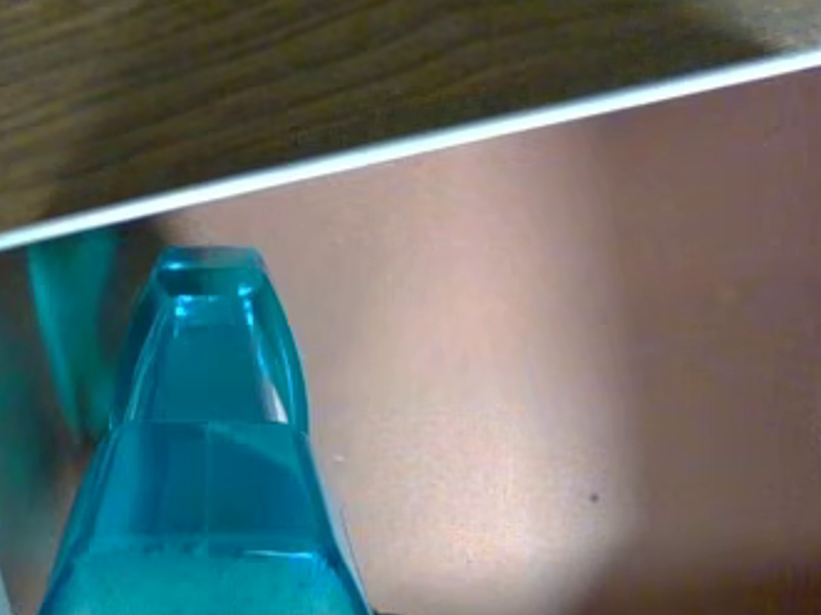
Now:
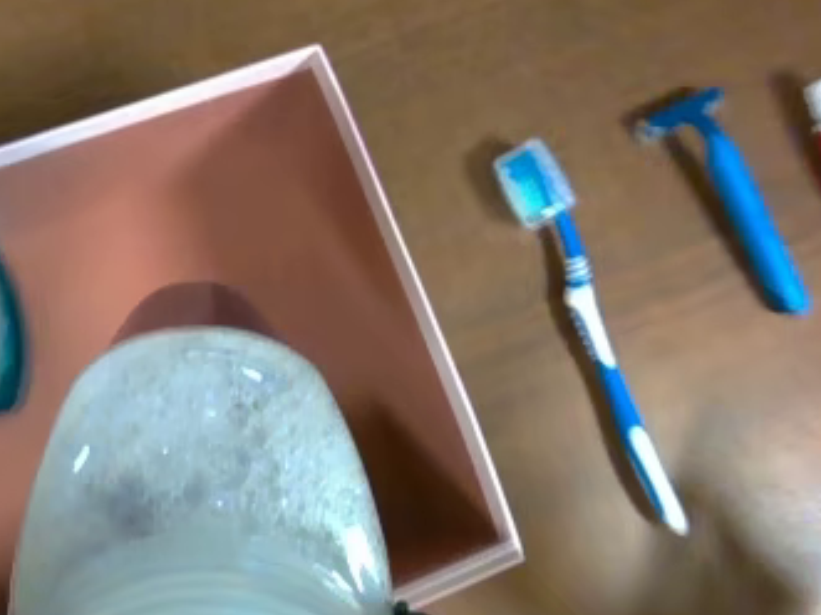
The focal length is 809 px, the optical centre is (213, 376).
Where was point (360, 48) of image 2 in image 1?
out of view
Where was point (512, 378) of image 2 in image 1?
out of view
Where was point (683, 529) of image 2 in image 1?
out of view
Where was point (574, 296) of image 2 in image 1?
out of view
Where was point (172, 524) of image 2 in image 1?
moved
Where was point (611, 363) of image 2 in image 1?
out of view
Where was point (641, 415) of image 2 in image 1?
out of view
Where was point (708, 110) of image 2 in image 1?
out of view
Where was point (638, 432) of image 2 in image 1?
out of view
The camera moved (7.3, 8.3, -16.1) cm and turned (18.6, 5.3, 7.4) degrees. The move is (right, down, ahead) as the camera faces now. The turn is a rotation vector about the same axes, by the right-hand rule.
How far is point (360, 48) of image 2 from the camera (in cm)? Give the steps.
Same point in image 1: out of view, so can't triangulate
Depth by eye ≈ 38.2 cm
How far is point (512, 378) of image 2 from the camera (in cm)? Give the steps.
Same point in image 1: out of view, so can't triangulate
Depth by eye ≈ 36.8 cm
